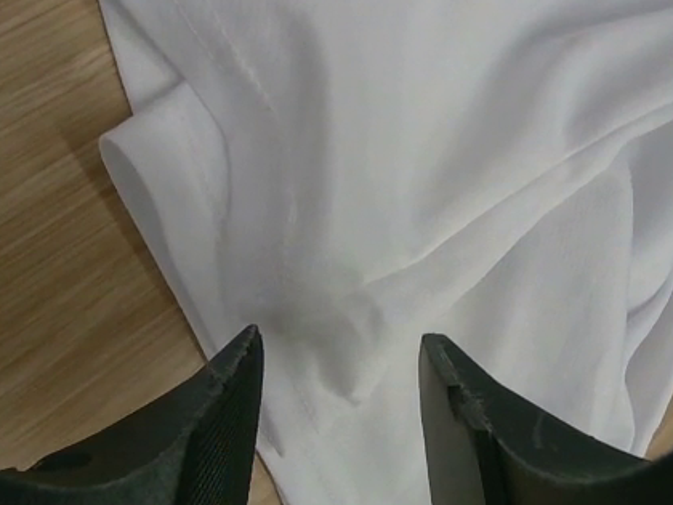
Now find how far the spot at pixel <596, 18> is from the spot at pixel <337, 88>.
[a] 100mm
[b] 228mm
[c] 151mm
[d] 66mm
a

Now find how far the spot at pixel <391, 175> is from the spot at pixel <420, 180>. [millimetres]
10mm

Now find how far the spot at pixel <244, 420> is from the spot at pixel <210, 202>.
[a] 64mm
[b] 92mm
a

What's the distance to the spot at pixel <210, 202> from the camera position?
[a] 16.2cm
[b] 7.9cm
a

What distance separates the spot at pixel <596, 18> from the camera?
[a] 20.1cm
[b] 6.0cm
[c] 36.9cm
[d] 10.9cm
a

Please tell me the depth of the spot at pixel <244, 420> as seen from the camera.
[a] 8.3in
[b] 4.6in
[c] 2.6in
b

